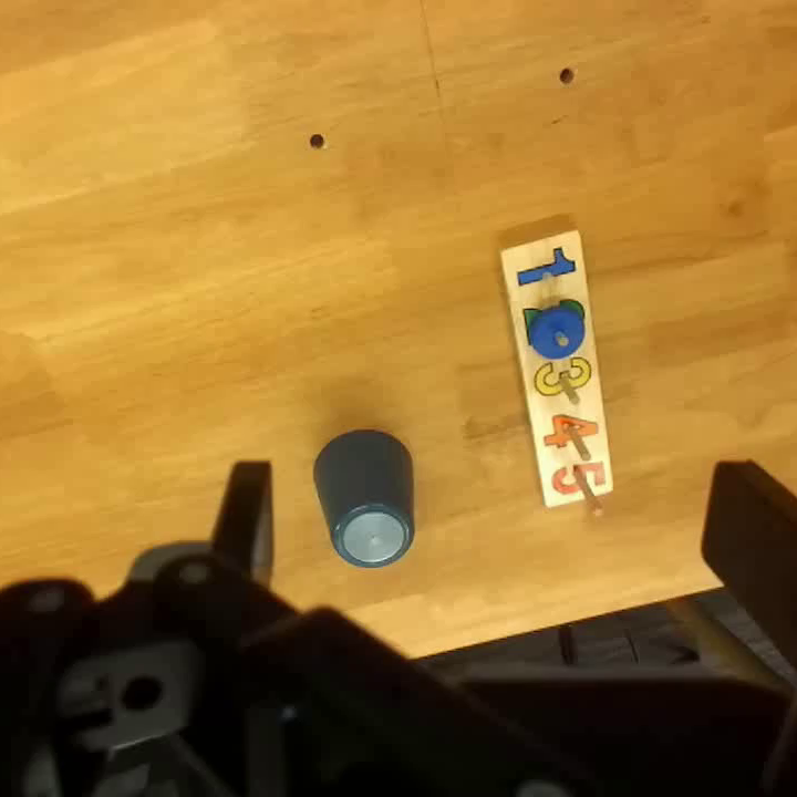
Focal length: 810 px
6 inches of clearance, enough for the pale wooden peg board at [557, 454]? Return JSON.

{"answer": true}

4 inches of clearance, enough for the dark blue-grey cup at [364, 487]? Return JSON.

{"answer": true}

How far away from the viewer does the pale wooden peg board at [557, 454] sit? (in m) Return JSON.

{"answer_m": 0.636}

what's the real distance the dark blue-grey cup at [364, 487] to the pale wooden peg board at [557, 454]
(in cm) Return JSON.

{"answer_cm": 16.8}

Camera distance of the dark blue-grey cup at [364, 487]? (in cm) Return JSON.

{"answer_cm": 56.9}

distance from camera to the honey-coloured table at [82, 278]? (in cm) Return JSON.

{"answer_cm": 55.8}

